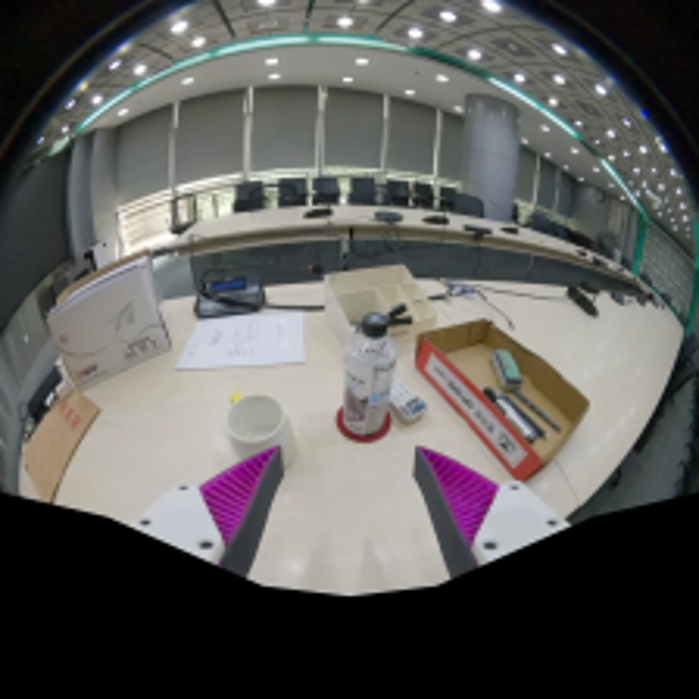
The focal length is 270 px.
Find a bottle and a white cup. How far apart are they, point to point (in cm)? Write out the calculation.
Bottle: pixel (369, 354), depth ≈ 32.9 cm
White cup: pixel (257, 422), depth ≈ 38.2 cm
Gap across the image ≈ 19.4 cm
Depth gap = 38.2 - 32.9 = 5.3 cm
Distance = √(gap across the image² + depth gap²) = √(19.4² + 5.3²) = 20.1 cm
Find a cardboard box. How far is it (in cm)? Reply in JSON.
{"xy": [460, 385], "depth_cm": 44.0}
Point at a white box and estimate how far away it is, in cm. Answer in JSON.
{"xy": [351, 298], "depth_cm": 61.3}
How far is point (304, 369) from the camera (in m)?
0.53
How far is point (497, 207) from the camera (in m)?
3.43
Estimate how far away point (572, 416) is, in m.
0.41
